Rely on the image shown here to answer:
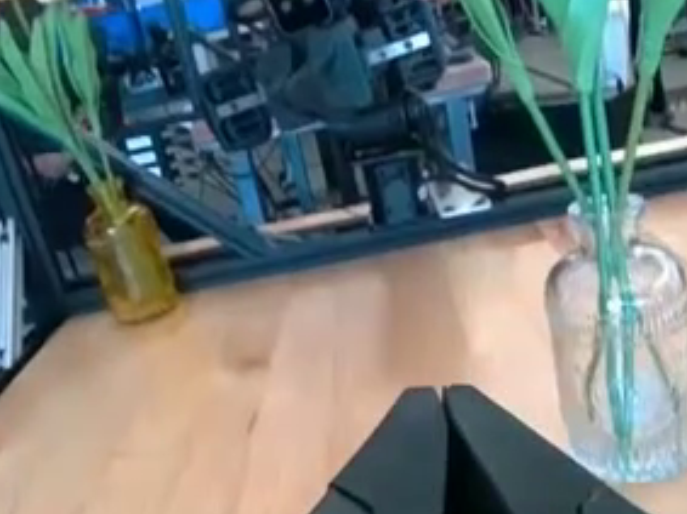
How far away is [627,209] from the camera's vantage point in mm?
348

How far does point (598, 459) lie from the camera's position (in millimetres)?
373

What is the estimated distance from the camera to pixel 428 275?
2.221ft

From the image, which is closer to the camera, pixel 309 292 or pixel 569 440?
pixel 569 440

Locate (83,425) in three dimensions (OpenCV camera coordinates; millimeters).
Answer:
(-181, 118, 549)

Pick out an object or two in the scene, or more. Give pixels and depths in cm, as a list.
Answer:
- small amber vase [134, 260]: 70.7 cm

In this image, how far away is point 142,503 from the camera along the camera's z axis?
1.430ft

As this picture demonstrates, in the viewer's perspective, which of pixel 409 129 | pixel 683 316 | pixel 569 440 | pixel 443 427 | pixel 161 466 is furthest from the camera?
pixel 409 129

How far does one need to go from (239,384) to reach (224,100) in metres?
0.22

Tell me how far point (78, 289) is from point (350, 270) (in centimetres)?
28.4

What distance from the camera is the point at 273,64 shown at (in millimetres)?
578

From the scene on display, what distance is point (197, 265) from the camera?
0.79 m

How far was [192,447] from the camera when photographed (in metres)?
0.48

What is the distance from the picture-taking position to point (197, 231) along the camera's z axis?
31.56 inches

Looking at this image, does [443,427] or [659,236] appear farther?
[659,236]

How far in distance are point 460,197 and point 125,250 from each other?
1.040 ft

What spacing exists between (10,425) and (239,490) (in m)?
0.24

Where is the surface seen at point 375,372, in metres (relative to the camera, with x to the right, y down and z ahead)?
(0.021, 0.077, 0.527)
